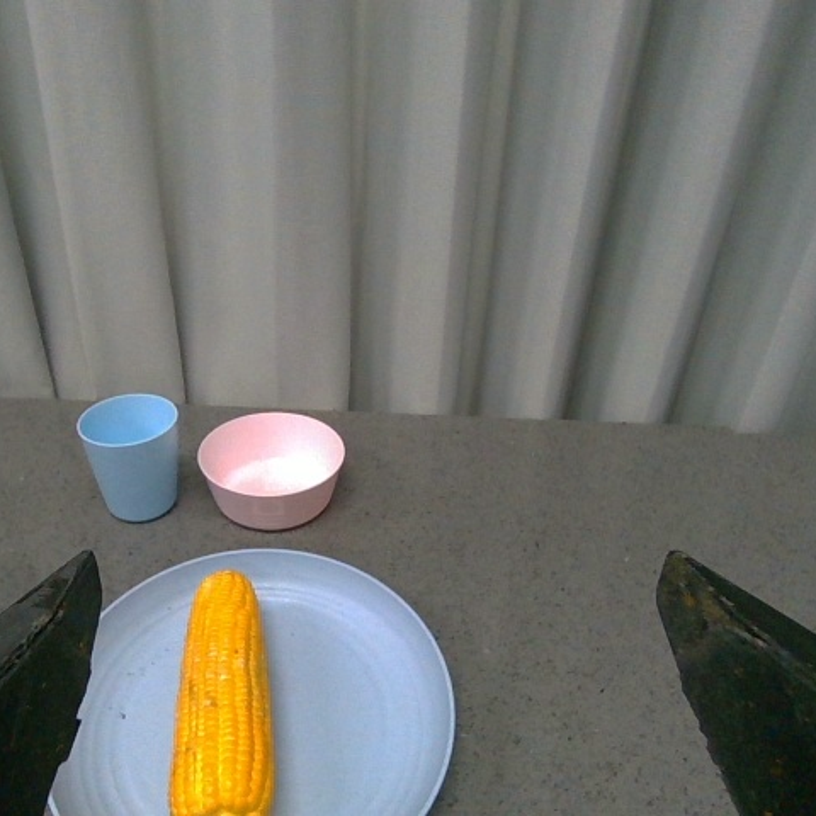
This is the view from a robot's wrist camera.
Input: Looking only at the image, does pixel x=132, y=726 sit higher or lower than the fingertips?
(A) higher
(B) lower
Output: B
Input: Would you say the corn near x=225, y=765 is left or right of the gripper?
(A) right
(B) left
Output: B
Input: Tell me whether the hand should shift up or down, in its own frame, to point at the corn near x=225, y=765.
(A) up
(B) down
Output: B
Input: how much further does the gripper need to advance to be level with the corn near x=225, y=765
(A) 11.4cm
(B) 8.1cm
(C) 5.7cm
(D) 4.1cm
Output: A
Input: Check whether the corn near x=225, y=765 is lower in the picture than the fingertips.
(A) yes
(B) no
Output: A
